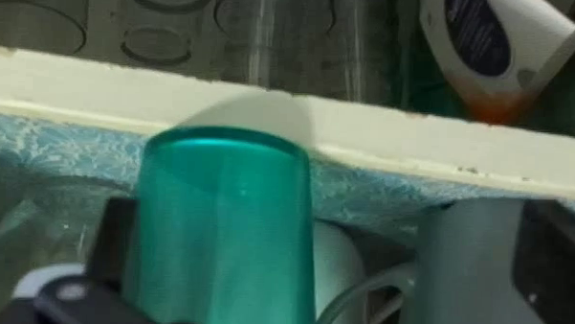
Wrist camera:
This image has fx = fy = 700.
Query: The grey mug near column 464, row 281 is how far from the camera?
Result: Around 29.9 centimeters
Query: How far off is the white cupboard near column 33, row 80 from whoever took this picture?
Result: Around 24.2 centimeters
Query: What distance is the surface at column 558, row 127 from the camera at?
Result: Around 51.1 centimeters
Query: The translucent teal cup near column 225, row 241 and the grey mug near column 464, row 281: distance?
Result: Around 11.5 centimeters
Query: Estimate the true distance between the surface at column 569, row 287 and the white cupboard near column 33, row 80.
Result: Around 18.2 centimeters
